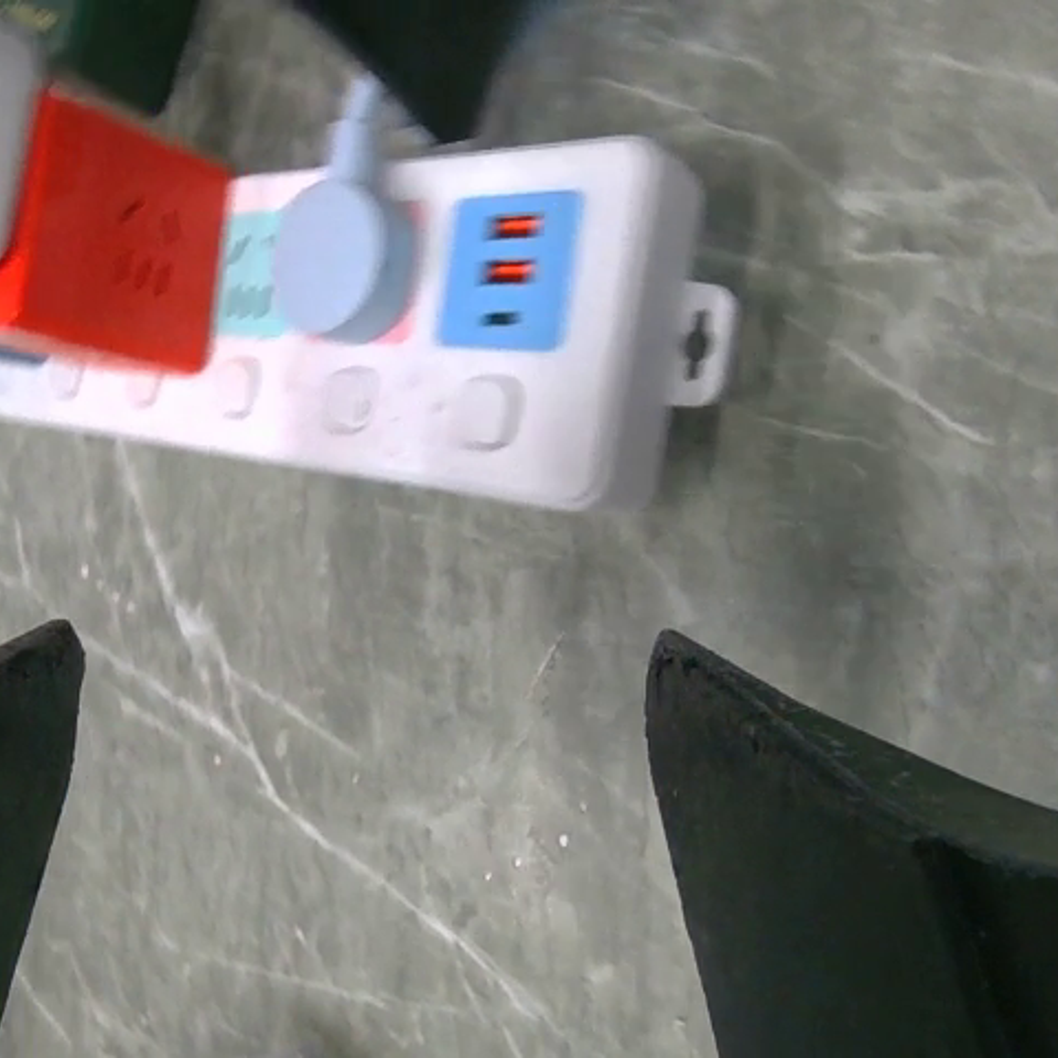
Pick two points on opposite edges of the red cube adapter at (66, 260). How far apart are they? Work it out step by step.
Physical size ~ 6.4 cm
Endpoints: (50, 356), (94, 104)
Apparent size = sqrt((94 - 50)**2 + (356 - 104)**2) = 256 px
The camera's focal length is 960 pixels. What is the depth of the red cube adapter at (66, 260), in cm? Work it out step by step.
Distance from the camera = focal length * physical size / apparent size = 960 * 6.4 / 256 = 24.0 cm
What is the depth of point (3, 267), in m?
0.232
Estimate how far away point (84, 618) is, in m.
0.363
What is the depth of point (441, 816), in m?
0.274
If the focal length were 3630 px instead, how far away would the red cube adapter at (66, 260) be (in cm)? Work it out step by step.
Distance from the camera = focal length * physical size / apparent size = 3630 * 6.4 / 256 = 90.8 cm
